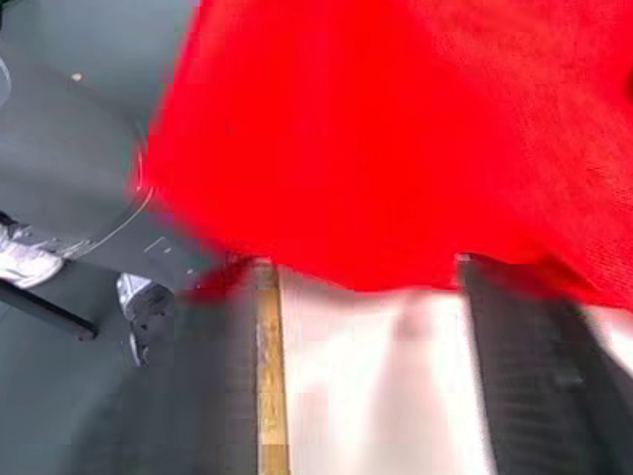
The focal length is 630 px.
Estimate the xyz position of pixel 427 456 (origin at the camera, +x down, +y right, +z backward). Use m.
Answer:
(0.038, 0.019, -0.113)

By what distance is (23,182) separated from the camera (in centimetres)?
33.9

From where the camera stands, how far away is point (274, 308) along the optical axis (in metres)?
0.12

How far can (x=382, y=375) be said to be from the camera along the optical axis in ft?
0.39

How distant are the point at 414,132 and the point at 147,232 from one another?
0.33m

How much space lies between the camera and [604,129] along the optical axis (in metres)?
0.13

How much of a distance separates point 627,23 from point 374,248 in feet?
0.25

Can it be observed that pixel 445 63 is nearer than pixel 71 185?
Yes

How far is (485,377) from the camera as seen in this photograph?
0.09 metres

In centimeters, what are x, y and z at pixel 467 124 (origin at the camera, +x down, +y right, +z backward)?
(-2.2, 3.0, -12.4)

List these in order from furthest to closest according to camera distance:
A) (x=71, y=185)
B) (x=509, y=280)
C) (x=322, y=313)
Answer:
(x=71, y=185)
(x=322, y=313)
(x=509, y=280)

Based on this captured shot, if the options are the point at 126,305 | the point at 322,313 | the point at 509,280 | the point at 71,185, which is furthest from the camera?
the point at 126,305

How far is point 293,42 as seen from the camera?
12.4 cm

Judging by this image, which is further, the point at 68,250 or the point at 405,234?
the point at 68,250

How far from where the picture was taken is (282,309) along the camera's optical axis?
0.12m

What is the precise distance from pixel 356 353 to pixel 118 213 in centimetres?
31.2

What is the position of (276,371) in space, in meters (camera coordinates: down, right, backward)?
(0.024, -0.007, -0.117)

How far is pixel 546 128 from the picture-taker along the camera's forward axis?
0.12m

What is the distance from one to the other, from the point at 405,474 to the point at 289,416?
0.02m

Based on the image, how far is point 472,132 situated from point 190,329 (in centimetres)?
7.1

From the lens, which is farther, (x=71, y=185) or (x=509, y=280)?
(x=71, y=185)

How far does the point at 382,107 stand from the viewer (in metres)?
0.13
